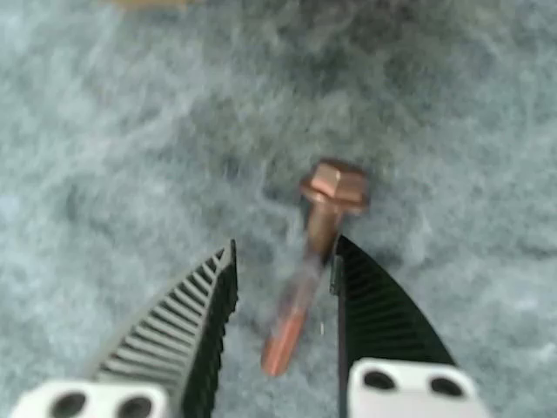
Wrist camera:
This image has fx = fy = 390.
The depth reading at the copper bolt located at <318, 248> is 122 mm.
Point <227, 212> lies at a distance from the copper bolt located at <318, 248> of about 30 mm.
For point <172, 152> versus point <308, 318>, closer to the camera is point <172, 152>.
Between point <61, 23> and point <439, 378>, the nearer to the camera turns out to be point <439, 378>.
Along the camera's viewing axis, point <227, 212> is 118 mm out.
